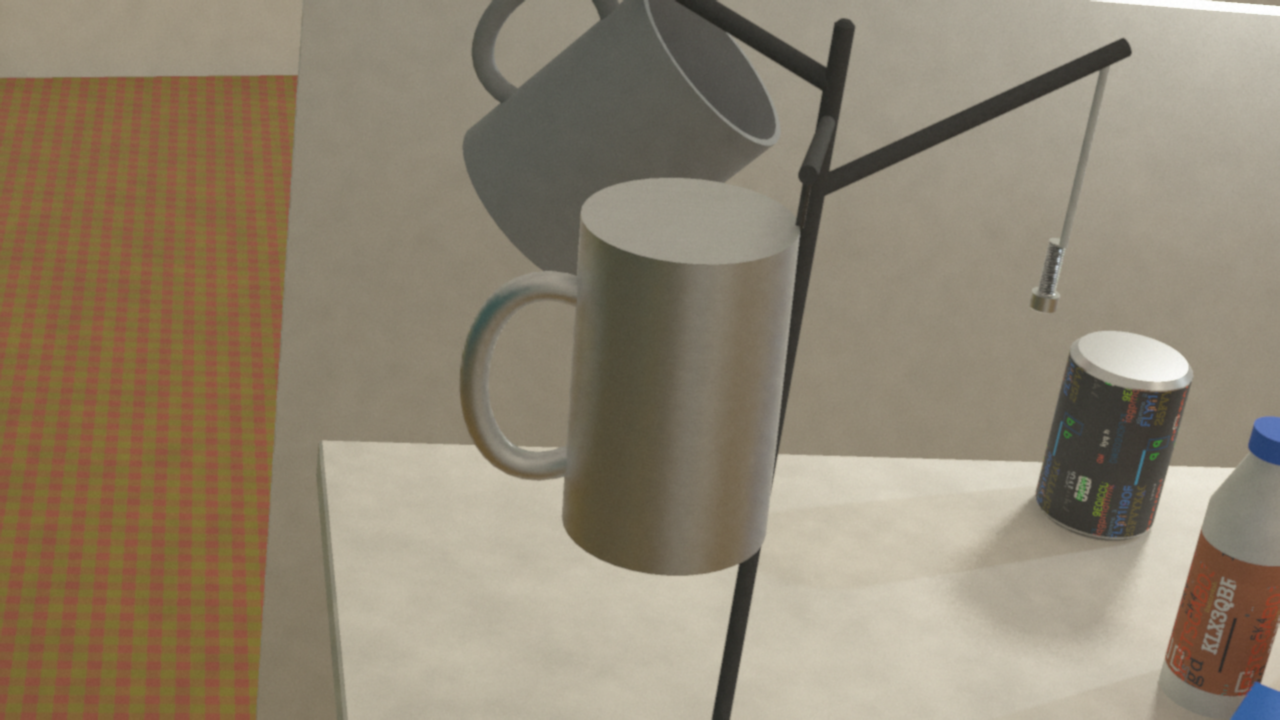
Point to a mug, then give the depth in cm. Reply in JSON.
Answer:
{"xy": [659, 373], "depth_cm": 69.4}

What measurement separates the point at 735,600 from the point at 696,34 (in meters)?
0.253

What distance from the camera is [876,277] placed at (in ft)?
5.428

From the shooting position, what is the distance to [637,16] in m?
0.923

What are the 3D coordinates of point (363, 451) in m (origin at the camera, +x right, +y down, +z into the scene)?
(-0.165, 0.055, 1.325)

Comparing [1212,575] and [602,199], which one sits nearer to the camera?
[602,199]

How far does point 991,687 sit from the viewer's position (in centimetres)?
118.7

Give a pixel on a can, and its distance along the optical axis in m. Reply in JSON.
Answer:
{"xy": [1113, 435], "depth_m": 1.311}

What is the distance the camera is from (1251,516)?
1.139 metres

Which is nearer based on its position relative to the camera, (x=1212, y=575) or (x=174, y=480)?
(x=1212, y=575)

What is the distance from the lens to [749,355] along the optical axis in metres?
0.698

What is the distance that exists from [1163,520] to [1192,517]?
2.2 cm

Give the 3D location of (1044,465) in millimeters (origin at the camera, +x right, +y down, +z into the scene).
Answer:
(248, 65, 1360)

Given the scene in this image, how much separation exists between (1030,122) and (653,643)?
61.0 cm

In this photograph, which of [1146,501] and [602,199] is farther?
[1146,501]

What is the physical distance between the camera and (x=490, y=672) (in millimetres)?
1138

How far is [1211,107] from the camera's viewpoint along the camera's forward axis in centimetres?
163.7

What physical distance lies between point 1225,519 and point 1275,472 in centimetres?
3.6

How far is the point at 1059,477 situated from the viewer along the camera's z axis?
1342 mm
